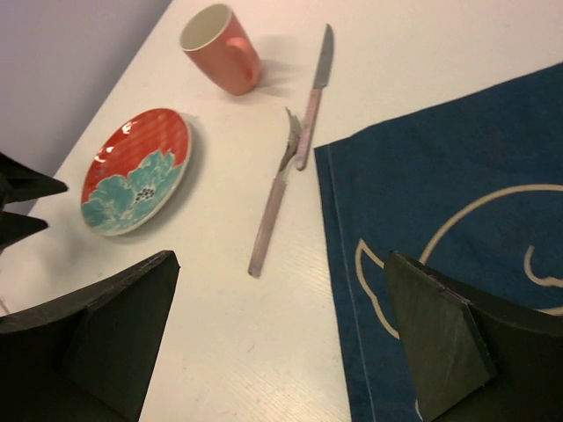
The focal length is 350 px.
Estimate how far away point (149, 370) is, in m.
0.120
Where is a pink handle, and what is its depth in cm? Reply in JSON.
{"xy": [247, 56], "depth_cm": 45.0}
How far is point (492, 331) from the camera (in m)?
0.072
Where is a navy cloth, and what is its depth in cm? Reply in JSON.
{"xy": [452, 185], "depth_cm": 31.9}
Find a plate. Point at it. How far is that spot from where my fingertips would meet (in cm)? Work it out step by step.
Where the fingertips would meet: pixel (278, 258), depth ~ 14.9 cm
Plate: pixel (135, 171), depth ~ 53.6 cm
Forward = object depth - fingertip depth = 53.6 - 14.9 = 38.7 cm
Right of the fingertips ~ -22.1 cm
Down from the fingertips ~ -8.0 cm
Distance = sqrt(forward**2 + right**2 + down**2) = sqrt(38.7**2 + (-22.1)**2 + (-8.0)**2) = 45.3 cm
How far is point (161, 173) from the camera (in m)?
0.505
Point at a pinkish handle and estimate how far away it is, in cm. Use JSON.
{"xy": [303, 147], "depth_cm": 41.4}
